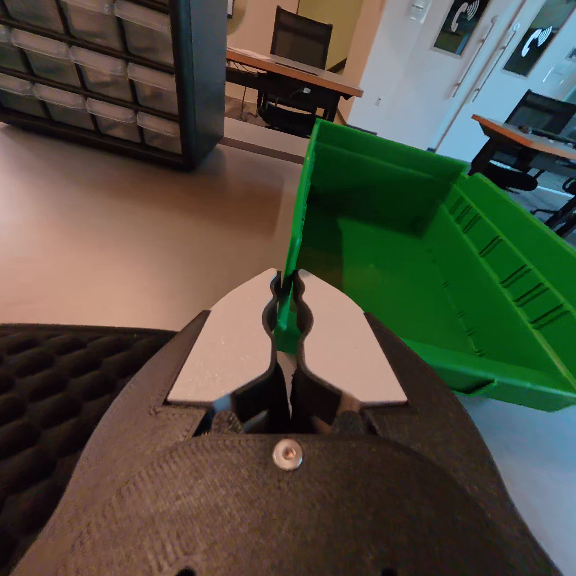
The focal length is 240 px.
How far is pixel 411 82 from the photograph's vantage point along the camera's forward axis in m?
3.626

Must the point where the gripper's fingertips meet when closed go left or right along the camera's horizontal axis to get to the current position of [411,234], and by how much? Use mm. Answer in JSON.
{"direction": "right", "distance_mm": 182}

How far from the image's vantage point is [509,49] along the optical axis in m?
3.344

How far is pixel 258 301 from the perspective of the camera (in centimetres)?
10.0

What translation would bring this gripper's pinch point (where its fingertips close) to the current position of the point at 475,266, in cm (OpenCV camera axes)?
(19.3, -1.4, 10.3)

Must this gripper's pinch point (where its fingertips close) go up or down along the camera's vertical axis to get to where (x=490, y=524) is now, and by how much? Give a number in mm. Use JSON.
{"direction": "down", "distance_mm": 49}

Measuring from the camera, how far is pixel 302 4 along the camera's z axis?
4529 mm

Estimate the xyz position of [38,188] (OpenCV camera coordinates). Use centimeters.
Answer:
(-26.0, -10.4, 25.2)

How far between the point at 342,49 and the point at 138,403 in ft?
21.006

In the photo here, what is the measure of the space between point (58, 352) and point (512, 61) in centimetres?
568.4

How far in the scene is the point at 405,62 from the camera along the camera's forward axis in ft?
11.401

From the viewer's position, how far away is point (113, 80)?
0.284 metres

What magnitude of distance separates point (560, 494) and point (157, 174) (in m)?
0.488

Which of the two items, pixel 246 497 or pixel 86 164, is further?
pixel 86 164

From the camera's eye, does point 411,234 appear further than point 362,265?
Yes

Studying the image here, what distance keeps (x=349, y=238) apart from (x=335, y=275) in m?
0.081

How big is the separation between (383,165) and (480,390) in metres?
0.277

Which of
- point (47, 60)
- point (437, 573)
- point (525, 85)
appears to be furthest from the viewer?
point (525, 85)

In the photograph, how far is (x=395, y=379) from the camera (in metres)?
0.070

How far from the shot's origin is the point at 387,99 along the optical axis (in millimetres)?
3785

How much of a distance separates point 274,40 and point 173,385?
103.67 inches

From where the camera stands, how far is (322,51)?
6.343 ft

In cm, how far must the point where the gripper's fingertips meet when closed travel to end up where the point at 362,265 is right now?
16.0

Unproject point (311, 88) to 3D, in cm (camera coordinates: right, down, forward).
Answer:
(14.2, -119.1, 143.9)

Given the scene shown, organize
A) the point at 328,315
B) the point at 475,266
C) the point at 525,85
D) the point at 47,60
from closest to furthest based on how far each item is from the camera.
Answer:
the point at 328,315 < the point at 475,266 < the point at 47,60 < the point at 525,85

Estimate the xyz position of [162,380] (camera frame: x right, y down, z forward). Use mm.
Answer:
(-36, 26, 69)
